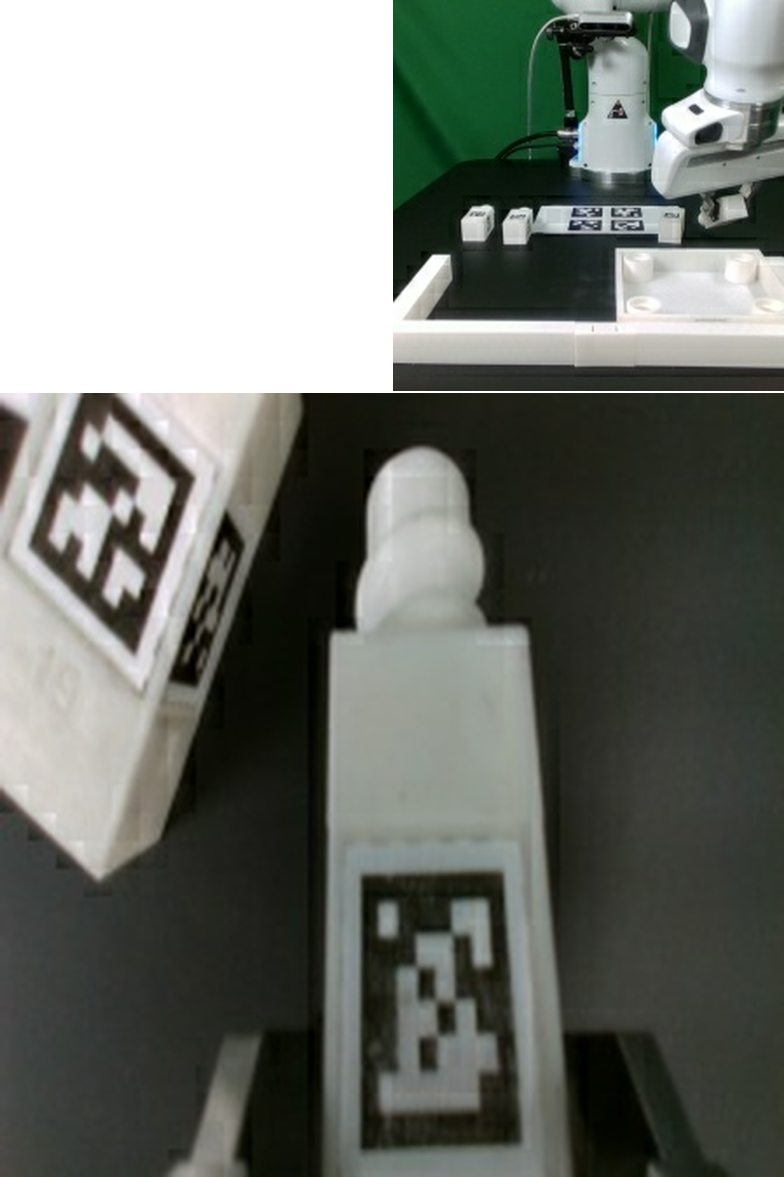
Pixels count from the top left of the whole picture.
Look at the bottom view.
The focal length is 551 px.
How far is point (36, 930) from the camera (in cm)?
12.0
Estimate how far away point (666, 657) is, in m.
0.133
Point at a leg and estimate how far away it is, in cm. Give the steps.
Pixel: (428, 849)
Edge pixels: (327, 813), (540, 813)
Size in the image = 540 - 327 = 213 px
True size ≈ 2.9 cm
Depth = focal length * true size / size in the image = 551 * 2.9 / 213 = 7.5 cm
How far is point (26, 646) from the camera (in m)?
0.091
